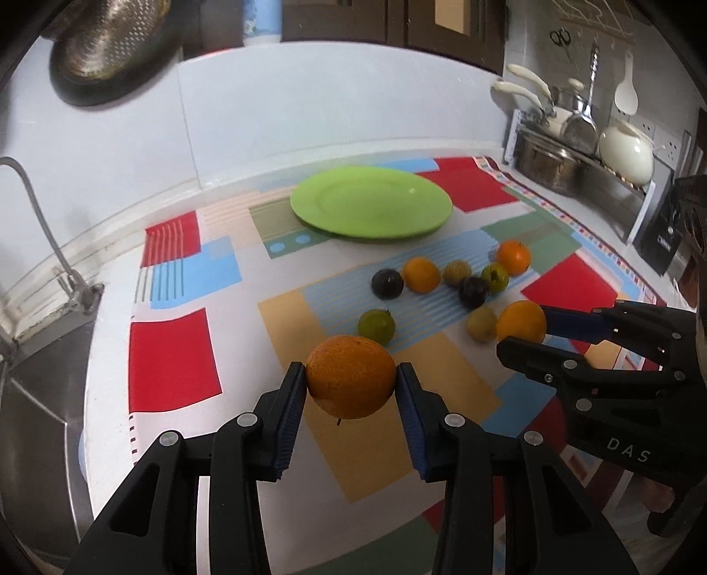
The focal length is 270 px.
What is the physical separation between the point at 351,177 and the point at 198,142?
24.3 cm

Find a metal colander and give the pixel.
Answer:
[110,40]

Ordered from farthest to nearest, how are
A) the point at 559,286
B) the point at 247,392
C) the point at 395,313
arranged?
the point at 559,286 → the point at 395,313 → the point at 247,392

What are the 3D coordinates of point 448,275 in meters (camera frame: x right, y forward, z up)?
(0.091, 0.241, 0.023)

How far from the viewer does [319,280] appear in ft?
0.840

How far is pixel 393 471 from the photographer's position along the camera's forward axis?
0.140 meters

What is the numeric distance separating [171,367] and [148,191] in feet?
0.936

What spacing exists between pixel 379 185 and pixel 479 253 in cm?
19.1

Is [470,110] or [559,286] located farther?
[470,110]

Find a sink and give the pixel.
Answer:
(39,398)

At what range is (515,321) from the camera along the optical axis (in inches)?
5.25

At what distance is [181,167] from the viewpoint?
301 mm

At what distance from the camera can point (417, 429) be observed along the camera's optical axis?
78 mm

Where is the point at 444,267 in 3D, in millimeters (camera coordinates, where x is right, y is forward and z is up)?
(98, 270, 34)

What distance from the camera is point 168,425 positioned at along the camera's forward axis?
14.8 centimetres

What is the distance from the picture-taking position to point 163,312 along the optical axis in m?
0.221

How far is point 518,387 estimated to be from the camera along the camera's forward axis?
175mm

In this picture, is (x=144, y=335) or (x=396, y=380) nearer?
(x=396, y=380)

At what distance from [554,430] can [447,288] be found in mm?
163
